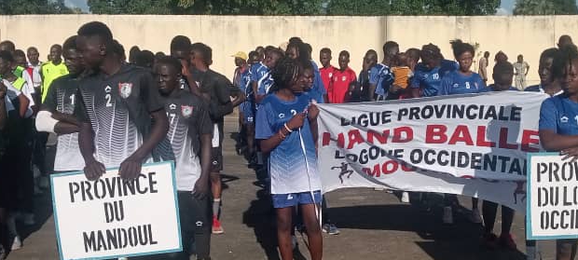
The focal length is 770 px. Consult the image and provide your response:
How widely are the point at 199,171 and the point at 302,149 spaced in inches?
32.3

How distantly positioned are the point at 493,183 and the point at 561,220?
6.21ft

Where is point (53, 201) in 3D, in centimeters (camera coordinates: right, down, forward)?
(-143, 44, 474)

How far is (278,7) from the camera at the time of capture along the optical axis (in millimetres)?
43939

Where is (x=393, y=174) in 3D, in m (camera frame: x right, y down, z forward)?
(1.01, 0.43, 7.30)

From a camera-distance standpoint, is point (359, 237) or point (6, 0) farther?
point (6, 0)

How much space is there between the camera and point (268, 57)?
11155 mm

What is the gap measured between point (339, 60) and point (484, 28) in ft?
55.0

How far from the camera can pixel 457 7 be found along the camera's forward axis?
42557mm

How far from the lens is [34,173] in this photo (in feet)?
38.9

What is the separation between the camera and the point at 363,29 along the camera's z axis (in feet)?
95.4

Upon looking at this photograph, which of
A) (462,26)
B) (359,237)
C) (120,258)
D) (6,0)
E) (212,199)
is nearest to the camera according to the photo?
(120,258)

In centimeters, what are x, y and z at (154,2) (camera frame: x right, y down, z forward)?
(-1062, -1008, 6165)

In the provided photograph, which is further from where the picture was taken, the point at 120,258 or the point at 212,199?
the point at 212,199

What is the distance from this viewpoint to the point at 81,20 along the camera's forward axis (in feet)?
92.5

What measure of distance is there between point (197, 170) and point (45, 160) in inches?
247

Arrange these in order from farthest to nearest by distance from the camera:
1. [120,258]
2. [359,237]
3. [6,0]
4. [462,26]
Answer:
[6,0] > [462,26] > [359,237] > [120,258]

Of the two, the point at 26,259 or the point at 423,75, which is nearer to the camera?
the point at 26,259

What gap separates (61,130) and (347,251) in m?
3.23

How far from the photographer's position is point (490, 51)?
1152 inches

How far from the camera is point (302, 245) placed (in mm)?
7936

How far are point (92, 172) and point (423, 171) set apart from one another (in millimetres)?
3503

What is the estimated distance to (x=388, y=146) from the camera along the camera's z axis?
7.28 metres
